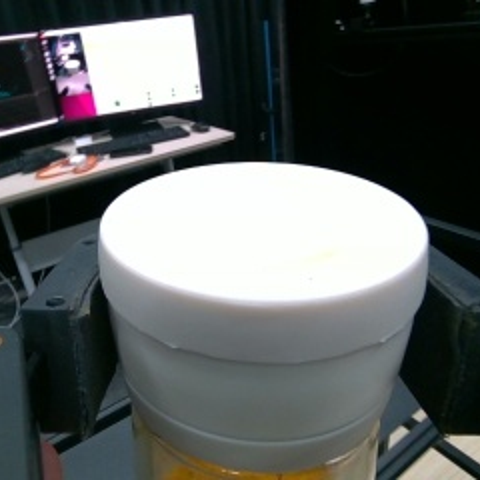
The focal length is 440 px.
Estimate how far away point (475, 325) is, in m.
0.069
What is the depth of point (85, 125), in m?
1.722
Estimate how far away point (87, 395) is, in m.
0.074
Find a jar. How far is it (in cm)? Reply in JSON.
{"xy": [265, 301], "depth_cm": 5.7}
